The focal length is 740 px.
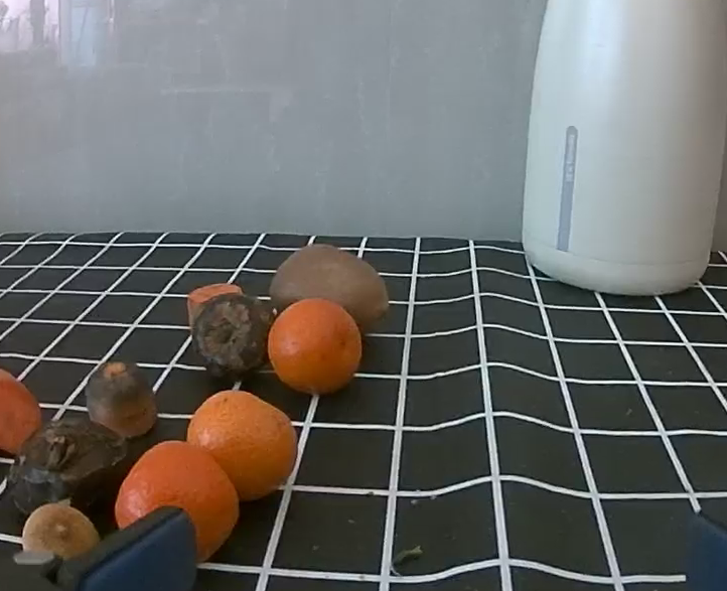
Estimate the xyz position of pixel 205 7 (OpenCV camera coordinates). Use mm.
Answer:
(-126, -224, 549)

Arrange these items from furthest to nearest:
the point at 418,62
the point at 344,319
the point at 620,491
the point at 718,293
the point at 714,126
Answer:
the point at 418,62, the point at 718,293, the point at 714,126, the point at 344,319, the point at 620,491

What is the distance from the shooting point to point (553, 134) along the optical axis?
17.44 inches

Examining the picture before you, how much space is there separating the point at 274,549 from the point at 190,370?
0.142 m

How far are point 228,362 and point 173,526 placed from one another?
9.12 inches

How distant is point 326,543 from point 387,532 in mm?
21

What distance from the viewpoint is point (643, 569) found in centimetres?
22.5

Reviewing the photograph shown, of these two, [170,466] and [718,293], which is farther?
[718,293]

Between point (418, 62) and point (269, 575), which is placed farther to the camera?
point (418, 62)

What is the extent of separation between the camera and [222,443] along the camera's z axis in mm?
250

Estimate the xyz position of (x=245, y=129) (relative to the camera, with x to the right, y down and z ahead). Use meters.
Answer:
(-0.094, -0.130, 0.576)

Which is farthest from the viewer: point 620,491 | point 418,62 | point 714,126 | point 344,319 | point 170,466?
point 418,62

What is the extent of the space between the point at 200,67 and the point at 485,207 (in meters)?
0.248

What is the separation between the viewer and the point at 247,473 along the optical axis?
0.251 m

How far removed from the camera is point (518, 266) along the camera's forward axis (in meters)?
0.495

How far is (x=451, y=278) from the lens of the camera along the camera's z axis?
474 millimetres

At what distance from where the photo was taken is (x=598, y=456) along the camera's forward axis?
0.288 metres

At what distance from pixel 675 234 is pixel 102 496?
35.4cm

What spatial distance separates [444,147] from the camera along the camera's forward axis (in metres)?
0.561

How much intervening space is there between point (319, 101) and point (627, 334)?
0.296 metres

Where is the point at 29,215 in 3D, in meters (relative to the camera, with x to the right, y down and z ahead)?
(-0.298, -0.073, 0.622)

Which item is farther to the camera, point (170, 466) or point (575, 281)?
point (575, 281)

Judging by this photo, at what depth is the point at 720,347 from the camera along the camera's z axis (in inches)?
15.05
